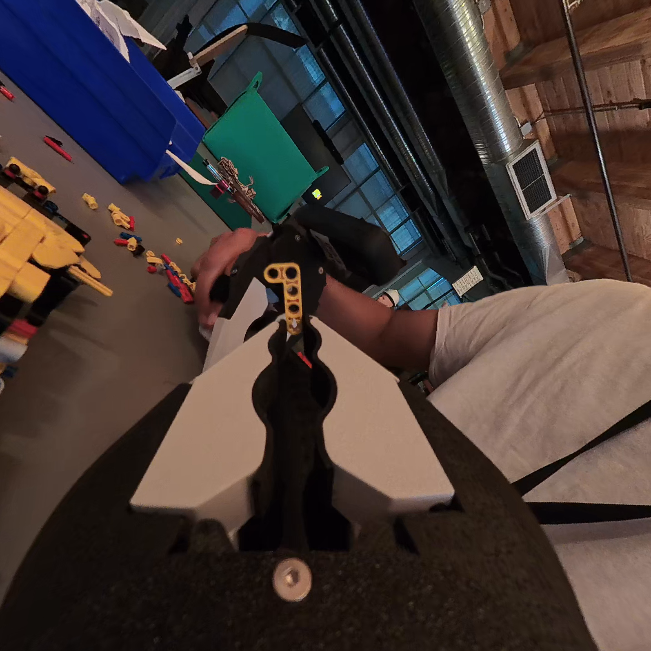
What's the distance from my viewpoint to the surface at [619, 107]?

3.134m

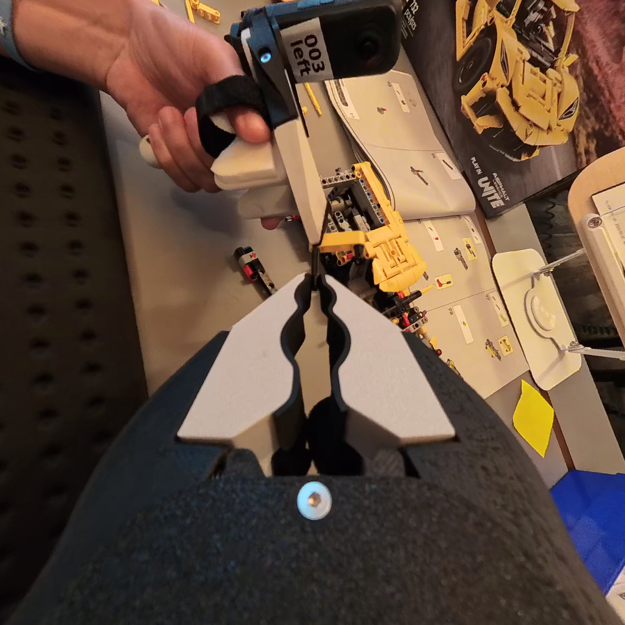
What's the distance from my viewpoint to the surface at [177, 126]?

0.184m

